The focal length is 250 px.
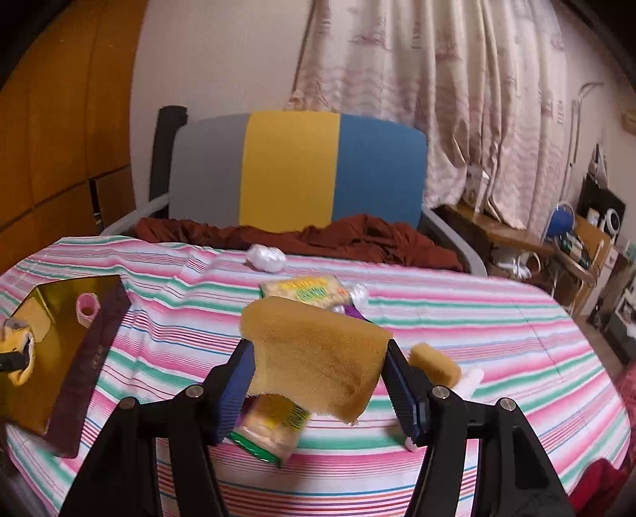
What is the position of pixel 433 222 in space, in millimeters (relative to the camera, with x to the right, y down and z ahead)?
(441, -212, 835)

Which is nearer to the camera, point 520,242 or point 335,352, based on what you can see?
point 335,352

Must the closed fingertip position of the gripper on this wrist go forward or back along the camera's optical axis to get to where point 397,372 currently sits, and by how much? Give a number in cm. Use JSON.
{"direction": "back", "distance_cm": 4.6}

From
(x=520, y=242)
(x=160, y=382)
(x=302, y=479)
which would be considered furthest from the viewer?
(x=520, y=242)

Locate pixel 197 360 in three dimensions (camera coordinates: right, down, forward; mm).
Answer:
(-138, 95, 251)

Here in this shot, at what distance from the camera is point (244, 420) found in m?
0.178

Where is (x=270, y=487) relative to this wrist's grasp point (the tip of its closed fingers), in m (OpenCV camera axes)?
(-0.040, 0.137, 0.017)

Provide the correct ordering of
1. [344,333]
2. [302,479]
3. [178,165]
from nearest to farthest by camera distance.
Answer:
[344,333], [302,479], [178,165]

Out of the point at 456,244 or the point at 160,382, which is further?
the point at 456,244

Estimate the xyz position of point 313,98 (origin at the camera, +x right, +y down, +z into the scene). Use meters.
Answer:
(-0.017, -0.845, 0.920)

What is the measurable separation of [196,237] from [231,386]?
556mm

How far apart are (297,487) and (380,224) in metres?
0.620

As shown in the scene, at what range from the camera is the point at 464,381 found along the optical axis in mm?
191

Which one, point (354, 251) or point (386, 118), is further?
point (386, 118)

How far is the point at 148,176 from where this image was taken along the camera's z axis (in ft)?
3.782

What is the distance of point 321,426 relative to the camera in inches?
8.10

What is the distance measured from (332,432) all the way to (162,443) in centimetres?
16.6

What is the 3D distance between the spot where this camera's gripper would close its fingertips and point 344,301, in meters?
0.155

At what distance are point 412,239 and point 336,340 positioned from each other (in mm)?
646

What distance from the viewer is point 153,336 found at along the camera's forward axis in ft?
0.882

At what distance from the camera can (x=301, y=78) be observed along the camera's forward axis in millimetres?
875

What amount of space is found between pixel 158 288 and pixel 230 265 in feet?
0.466

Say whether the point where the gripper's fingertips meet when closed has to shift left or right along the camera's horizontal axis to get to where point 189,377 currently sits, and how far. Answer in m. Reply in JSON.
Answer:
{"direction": "left", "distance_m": 0.142}

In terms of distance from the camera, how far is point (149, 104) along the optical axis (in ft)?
2.955

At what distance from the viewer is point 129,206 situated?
3.862 ft

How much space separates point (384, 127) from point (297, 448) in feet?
3.494

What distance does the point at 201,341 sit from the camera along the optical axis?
277 millimetres
